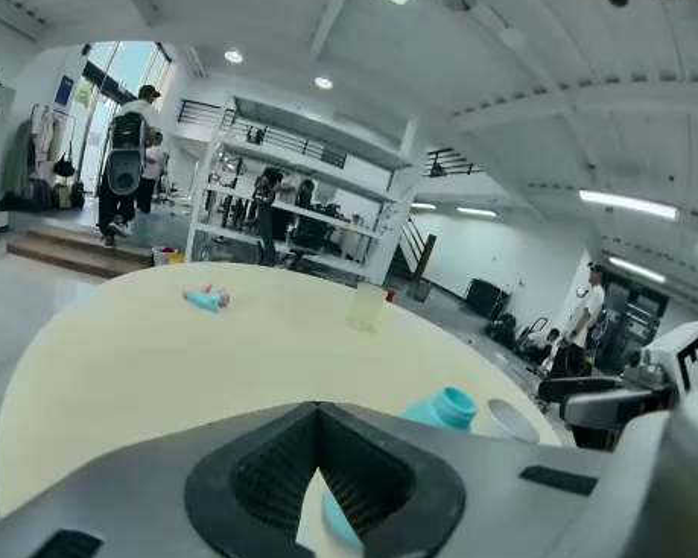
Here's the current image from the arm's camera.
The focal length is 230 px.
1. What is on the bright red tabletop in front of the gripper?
The tabletop is pale yellow, not red.
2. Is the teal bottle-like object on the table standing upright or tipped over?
Tipped over
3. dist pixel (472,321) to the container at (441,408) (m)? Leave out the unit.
4.94
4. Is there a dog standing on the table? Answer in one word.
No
